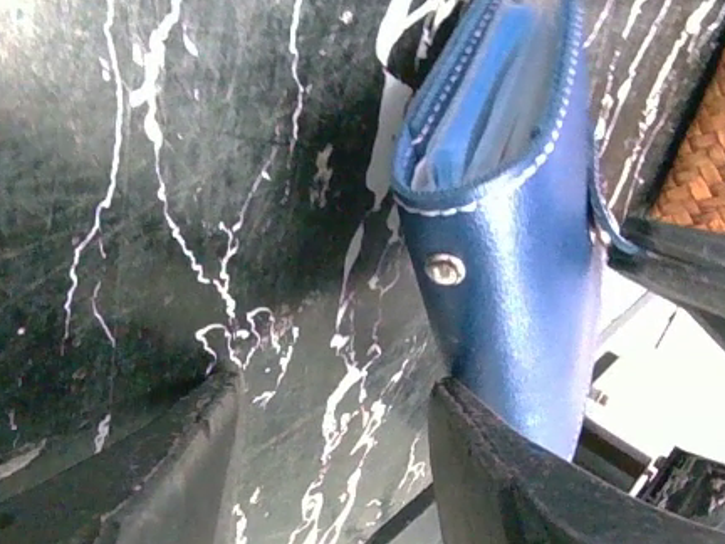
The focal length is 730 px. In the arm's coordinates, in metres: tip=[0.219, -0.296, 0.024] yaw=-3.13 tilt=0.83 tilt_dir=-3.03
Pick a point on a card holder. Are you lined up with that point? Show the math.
Card holder: at (502, 237)
Spot straight below the gripper: (273, 347)
Error right in the image ≈ 0.018 m
Error up in the image ≈ 0.044 m
Image right, in the arm's axes = (cos(yaw), sin(yaw)) = (cos(-3.13), sin(-3.13)) = (-1.000, -0.012)
Image up, in the arm's axes = (-sin(yaw), cos(yaw)) = (0.012, -1.000)
Move = error right × image right + error up × image up = 0.018 × (-1.000, -0.012) + 0.044 × (0.012, -1.000) = (-0.017, -0.044) m
Target = tip + move = (0.219, -0.296) + (-0.017, -0.044) = (0.202, -0.340) m
Distance to move = √((-0.017)² + (-0.044)²) = 0.047 m
Lined up (within 0.02 m)? 0.047 ≥ 0.02, so no
